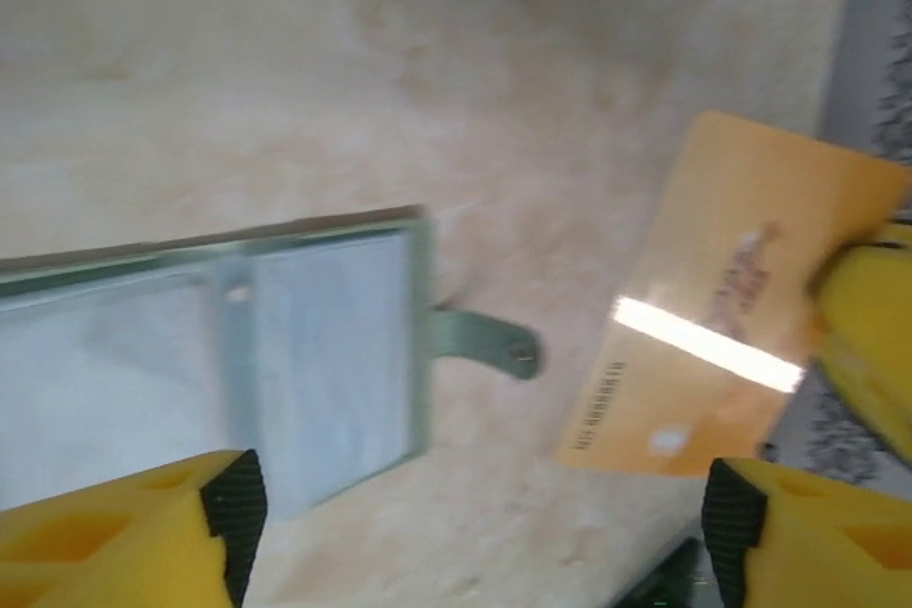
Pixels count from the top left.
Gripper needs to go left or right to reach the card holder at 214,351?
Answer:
Left for the card holder at 214,351.
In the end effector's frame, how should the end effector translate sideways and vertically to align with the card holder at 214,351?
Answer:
You'd move 8.1 cm to the left and 3.1 cm down.
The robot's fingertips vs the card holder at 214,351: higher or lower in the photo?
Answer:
The robot's fingertips are lower in the photo.
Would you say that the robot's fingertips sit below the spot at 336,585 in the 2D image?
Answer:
No.
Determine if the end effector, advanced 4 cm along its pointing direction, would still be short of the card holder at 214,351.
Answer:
Yes
